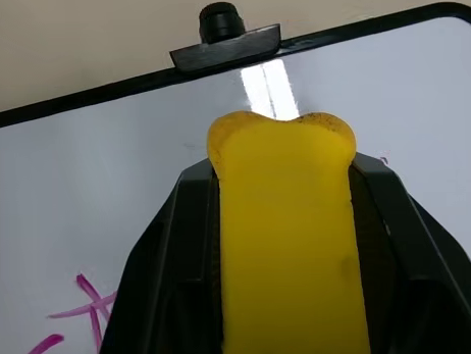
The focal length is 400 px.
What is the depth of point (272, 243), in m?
0.07
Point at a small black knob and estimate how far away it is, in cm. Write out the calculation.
Position in the image: (219, 19)
Edges: (200, 26), (239, 16)
Span in pixels = sqrt((239 - 200)**2 + (26 - 16)**2) = 40 px
Physical span ~ 1.2 cm
Distance = focal length * physical span / span in pixels = 400 * 1.2 / 40 = 12.0 cm
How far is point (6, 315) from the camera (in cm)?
10.0
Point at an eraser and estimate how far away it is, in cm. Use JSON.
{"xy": [286, 235], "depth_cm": 7.4}
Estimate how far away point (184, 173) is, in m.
0.09
